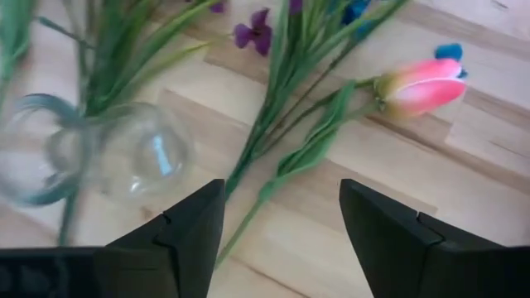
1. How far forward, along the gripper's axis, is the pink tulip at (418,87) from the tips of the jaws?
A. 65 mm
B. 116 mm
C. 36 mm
A. 65 mm
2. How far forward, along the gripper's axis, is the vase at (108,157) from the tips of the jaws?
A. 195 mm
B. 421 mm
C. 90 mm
C. 90 mm
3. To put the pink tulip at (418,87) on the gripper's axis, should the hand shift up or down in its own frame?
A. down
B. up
B. up
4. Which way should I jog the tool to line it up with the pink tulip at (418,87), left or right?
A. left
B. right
B. right
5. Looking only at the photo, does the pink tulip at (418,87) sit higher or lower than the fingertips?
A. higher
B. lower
A. higher
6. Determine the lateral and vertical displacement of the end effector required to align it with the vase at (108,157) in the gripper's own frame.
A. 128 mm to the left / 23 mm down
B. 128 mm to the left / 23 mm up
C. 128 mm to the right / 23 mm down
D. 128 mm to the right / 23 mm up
A. 128 mm to the left / 23 mm down
